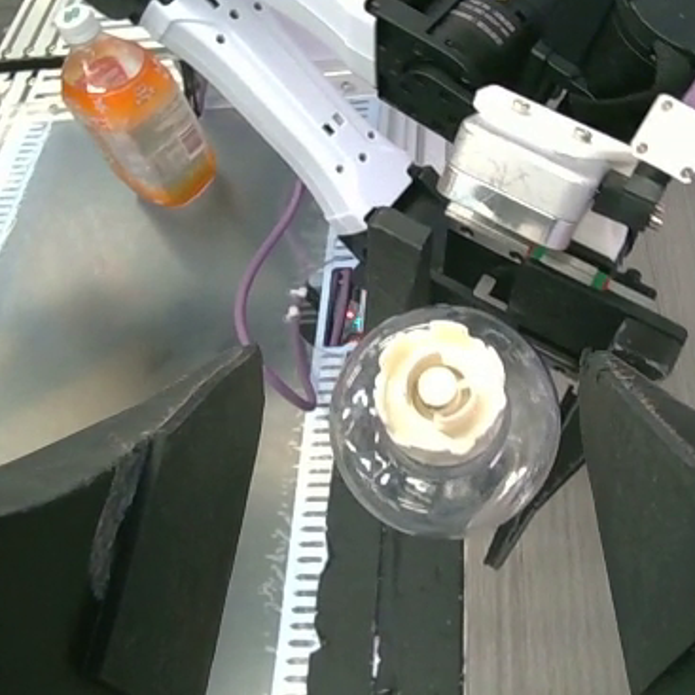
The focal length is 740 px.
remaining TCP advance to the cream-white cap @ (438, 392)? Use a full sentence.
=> The gripper's remaining advance to be level with the cream-white cap @ (438, 392) is 0.009m.
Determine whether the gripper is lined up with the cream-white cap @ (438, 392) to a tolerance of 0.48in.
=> no
